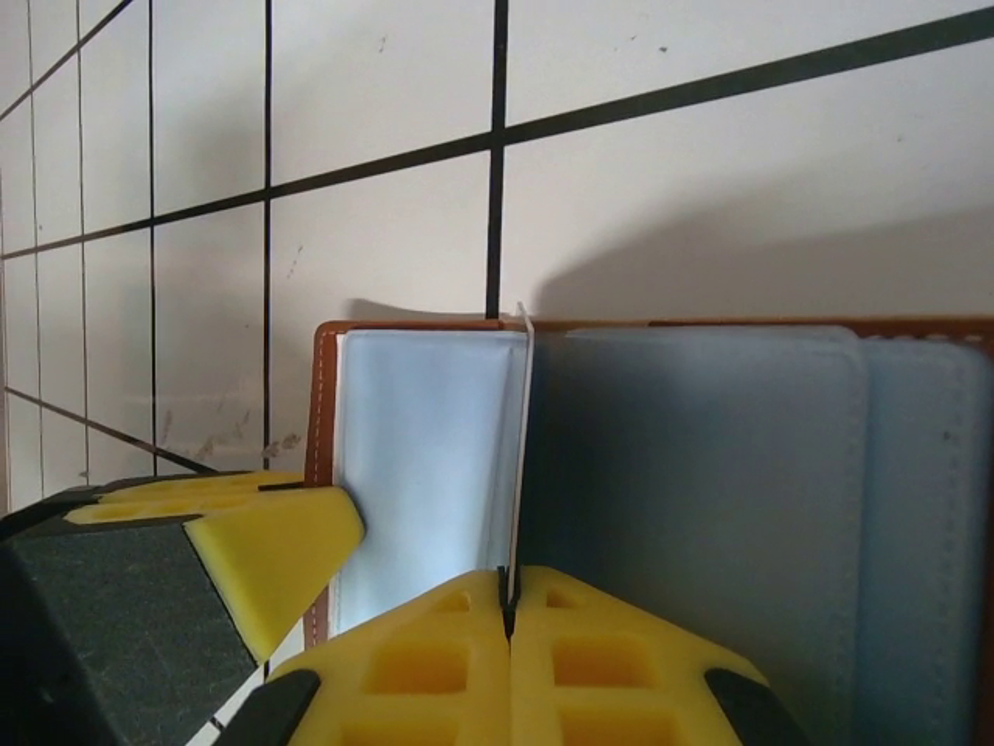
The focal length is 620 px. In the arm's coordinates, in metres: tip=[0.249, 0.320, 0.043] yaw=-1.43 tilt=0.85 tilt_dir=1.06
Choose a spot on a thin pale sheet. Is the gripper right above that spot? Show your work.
Thin pale sheet: at (522, 451)
Spot straight below the gripper: (599, 569)
Error right in the image ≈ -0.013 m
Error up in the image ≈ 0.021 m
Image right, in the arm's axes = (cos(yaw), sin(yaw)) = (cos(-1.43), sin(-1.43)) = (0.140, -0.990)
Image up, in the arm's axes = (-sin(yaw), cos(yaw)) = (0.990, 0.140)
Move = error right × image right + error up × image up = -0.013 × (0.140, -0.990) + 0.021 × (0.990, 0.140) = (0.019, 0.016) m
Goal = tip + move = (0.249, 0.320) + (0.019, 0.016) = (0.268, 0.336) m
Length of the move = √(0.019² + 0.016²) = 0.025 m
Lined up (within 0.02 m)? 0.025 ≥ 0.02, so no
